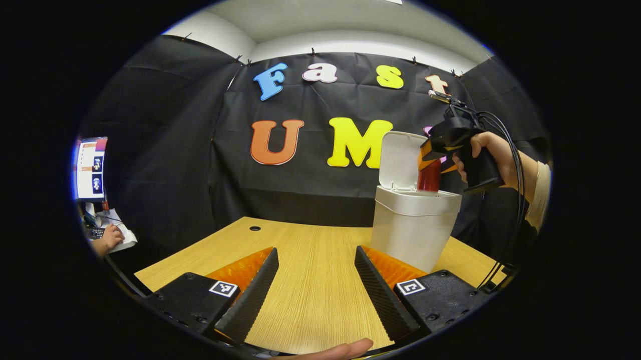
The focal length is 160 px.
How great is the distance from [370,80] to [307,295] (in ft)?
3.793

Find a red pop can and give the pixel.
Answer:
(429,176)

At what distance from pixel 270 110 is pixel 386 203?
802 mm

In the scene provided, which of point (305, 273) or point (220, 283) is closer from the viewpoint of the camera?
point (220, 283)

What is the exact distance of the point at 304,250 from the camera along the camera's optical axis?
503 mm

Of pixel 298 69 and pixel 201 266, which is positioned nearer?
pixel 201 266

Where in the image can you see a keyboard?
(97,233)

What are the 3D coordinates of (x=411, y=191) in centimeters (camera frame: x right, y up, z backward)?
(27.5, -2.2, -42.5)

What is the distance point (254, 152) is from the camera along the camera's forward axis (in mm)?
771

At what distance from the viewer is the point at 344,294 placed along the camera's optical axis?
0.288m

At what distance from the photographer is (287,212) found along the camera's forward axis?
0.758 m

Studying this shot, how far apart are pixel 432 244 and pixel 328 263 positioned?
30.2 cm

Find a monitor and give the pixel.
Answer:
(91, 167)

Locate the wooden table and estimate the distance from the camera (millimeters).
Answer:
(310, 300), 266 millimeters

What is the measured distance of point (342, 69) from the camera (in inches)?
29.74

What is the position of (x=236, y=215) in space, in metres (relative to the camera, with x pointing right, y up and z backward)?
(-0.460, -0.194, -0.780)

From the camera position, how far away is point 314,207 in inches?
29.36

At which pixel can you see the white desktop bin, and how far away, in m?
[413, 235], 0.271 m

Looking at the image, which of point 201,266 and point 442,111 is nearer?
point 201,266

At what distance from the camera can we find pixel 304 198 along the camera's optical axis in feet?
2.455

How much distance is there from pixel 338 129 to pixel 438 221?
25.85 inches

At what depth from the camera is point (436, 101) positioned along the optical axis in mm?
708
